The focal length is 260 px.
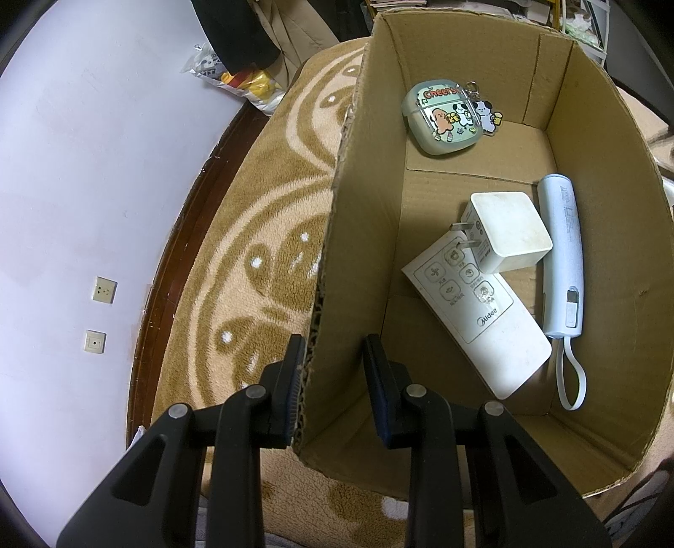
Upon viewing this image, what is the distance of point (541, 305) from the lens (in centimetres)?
12.7

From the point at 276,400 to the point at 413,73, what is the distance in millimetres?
223

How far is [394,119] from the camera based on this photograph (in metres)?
0.139

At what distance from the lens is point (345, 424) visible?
0.336 ft

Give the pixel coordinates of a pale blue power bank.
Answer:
[563,257]

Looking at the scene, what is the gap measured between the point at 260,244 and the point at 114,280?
0.858 metres

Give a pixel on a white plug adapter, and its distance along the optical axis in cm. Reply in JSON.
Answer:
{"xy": [506, 236], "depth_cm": 12.0}

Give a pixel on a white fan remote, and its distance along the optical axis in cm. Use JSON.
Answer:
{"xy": [476, 321], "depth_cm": 13.5}

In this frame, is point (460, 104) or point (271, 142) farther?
point (271, 142)

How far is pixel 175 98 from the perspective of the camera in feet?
2.150

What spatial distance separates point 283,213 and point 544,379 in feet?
0.840

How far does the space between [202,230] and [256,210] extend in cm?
86.1

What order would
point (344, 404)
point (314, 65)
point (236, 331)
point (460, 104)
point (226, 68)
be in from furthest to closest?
point (226, 68) → point (314, 65) → point (236, 331) → point (460, 104) → point (344, 404)

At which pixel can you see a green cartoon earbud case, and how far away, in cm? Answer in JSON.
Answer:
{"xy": [442, 118], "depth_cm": 14.4}

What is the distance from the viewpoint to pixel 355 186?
0.092 meters

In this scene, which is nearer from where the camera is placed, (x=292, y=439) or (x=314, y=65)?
(x=292, y=439)

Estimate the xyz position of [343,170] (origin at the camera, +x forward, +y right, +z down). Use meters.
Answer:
(0.081, 0.003, -0.035)

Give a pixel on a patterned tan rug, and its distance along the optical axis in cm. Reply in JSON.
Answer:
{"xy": [253, 236], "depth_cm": 24.8}

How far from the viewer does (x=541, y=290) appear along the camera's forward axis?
0.130 meters

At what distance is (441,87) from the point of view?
0.139m

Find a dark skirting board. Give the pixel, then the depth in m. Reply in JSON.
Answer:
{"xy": [181, 236], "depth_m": 0.905}

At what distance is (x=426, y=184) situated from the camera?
7.03 inches

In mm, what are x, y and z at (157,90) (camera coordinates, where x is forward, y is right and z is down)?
(575, -620, -650)
